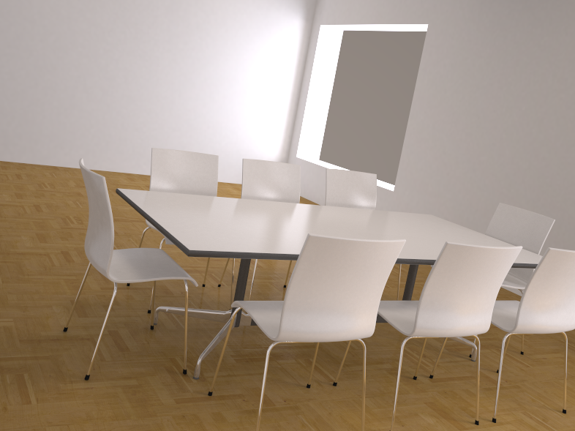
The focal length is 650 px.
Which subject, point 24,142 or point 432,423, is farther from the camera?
point 24,142

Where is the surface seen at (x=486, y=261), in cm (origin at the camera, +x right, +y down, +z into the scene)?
(89, 20, 293)

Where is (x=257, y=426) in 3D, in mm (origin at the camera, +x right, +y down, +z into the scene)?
(-122, 846, 2640)

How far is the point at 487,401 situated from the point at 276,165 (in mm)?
2108

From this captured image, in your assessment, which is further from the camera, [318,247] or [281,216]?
[281,216]

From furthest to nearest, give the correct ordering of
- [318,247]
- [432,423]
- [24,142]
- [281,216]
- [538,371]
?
[24,142], [538,371], [281,216], [432,423], [318,247]

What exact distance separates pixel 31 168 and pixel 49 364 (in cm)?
521

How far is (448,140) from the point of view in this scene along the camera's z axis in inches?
271

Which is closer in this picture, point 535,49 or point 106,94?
point 535,49

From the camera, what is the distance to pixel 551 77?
5800mm

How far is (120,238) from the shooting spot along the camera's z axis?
5.38m

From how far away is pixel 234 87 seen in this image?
905 centimetres

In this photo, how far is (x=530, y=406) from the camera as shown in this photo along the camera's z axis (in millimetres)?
3605

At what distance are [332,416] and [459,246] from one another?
3.24 ft

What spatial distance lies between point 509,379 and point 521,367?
0.28 metres

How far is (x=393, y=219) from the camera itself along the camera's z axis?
4373 mm

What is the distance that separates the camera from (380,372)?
368cm

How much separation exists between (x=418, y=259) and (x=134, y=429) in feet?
5.22

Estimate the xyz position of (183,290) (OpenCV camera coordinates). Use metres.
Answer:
(-0.70, 0.51, 4.40)

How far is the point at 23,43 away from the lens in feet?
25.0

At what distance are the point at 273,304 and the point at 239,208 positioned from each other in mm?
958

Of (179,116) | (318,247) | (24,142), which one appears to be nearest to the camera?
(318,247)

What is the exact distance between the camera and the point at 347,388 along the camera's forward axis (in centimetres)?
339
